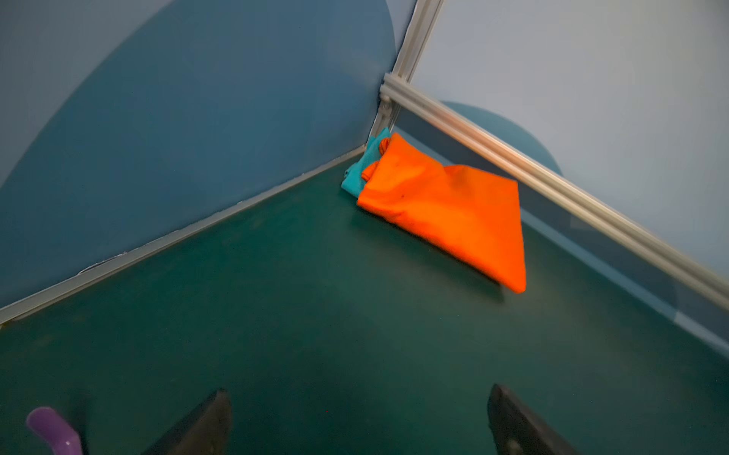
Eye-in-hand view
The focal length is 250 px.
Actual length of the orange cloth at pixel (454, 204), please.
roughly 21.0 cm

